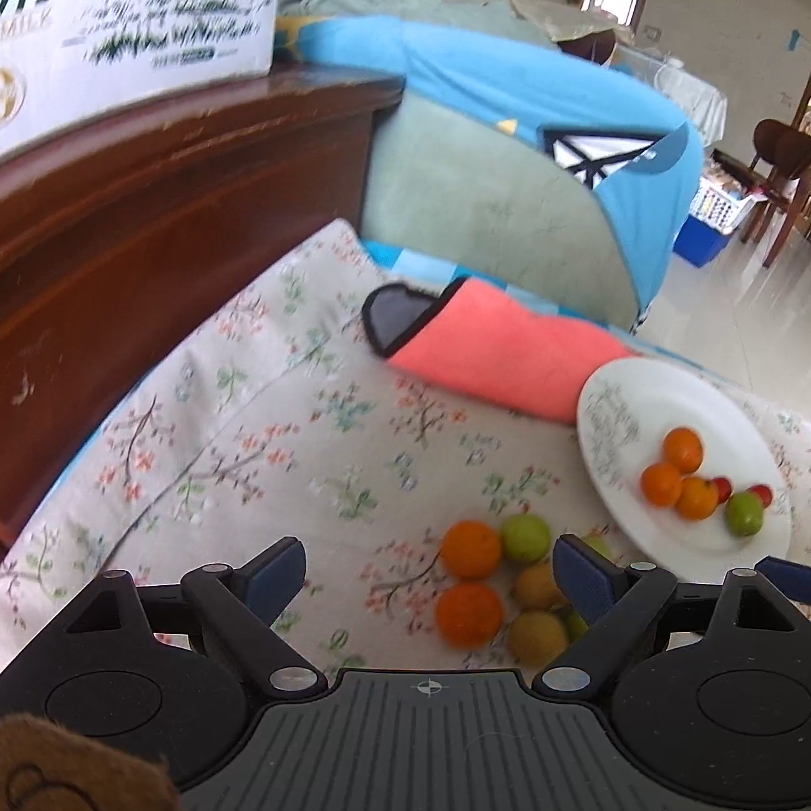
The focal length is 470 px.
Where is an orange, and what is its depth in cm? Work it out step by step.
Pixel: (470, 609)
Edges: (438, 630), (500, 599)
Size in pixels = sqrt((500 - 438)^2 + (630 - 599)^2) = 69 px
True size: about 3.2 cm
Depth = focal length * true size / size in pixels = 470 * 3.2 / 69 = 21.8 cm
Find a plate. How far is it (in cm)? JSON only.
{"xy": [633, 401], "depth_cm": 33.7}
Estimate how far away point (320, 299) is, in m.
0.352
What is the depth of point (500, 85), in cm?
33.0
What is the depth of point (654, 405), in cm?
34.3
